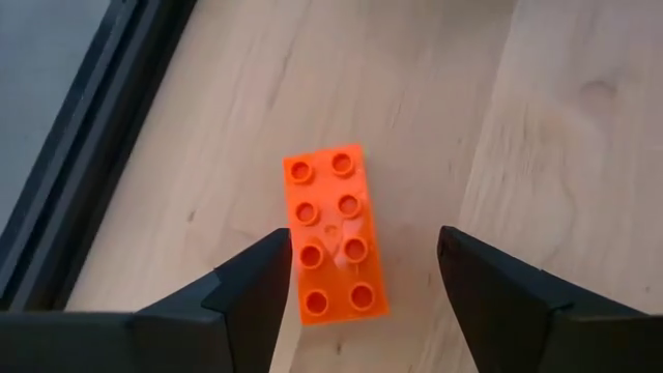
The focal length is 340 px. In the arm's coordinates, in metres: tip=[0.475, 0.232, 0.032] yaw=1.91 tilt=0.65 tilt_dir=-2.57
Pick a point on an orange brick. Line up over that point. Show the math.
Orange brick: at (334, 237)
Where the gripper would land: (366, 250)
Offset right in the picture: about -0.011 m
Offset up in the picture: about 0.005 m
Picture right, in the arm's axes = (cos(yaw), sin(yaw)) = (cos(1.91), sin(1.91)) = (-0.333, 0.943)
Picture up, in the arm's axes = (-sin(yaw), cos(yaw)) = (-0.943, -0.333)
Move = offset right * picture right + offset up * picture up = -0.011 * (-0.333, 0.943) + 0.005 * (-0.943, -0.333) = (-0.001, -0.012) m
Goal = tip + move = (0.475, 0.232) + (-0.001, -0.012) = (0.474, 0.220) m
Distance to move = sqrt((-0.001)^2 + (-0.012)^2) = 0.012 m
Already lined up (within 0.02 m)? 0.012 < 0.02, so yes
